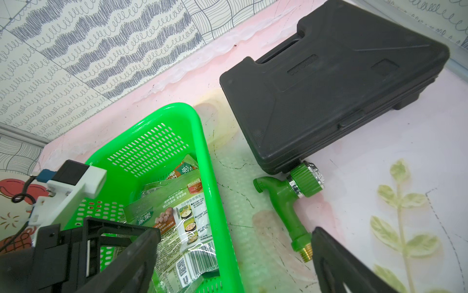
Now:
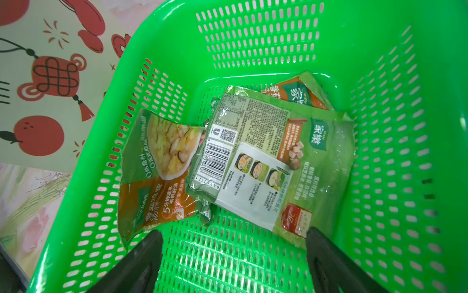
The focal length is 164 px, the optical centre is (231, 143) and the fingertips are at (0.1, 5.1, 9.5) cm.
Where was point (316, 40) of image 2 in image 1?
[180, 138]
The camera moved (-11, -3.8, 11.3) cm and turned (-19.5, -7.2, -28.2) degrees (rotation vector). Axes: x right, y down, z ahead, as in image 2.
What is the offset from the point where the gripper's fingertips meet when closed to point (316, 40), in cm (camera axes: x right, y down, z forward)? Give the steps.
In image 1: (180, 138)
Lens distortion: small
Corrected for the turn = (180, 138) rotated by (19.5, 7.2, 28.2) degrees = (221, 62)
Parallax in x = 221 − 316 = -95 px
Pixels from centre = 221 − 231 = -10 px
Depth = (focal length × move right − pixels from centre × move ahead) / parallax = (164 × (-11) − (-10) × 11.3) / (-95) = (-1804 − (-113)) / (-95) = -1691 / (-95) = 17.8 cm
Right of the camera ≈ 9.2 cm
Down from the camera ≈ -10.4 cm
Offset = (right, down, depth) − fingertips = (9.2, -10.4, 17.8) − (0.1, 5.1, 9.5) = (9.1, -15.5, 8.3) cm
Between the fingers? no
